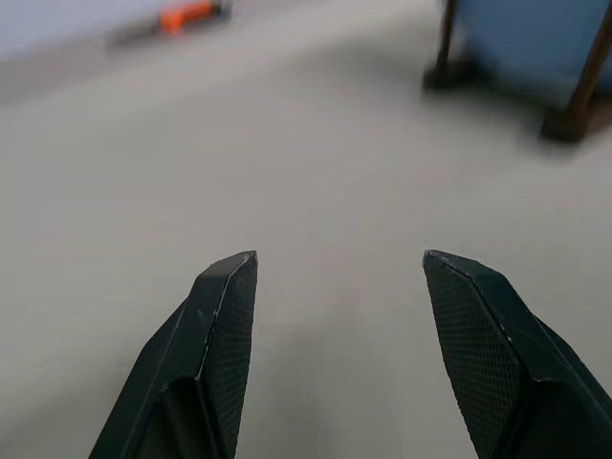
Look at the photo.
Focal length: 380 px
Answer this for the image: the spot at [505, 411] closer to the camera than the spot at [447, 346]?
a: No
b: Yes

b

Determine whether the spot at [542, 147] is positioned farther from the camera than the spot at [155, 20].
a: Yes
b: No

b

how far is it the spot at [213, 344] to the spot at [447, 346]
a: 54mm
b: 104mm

a

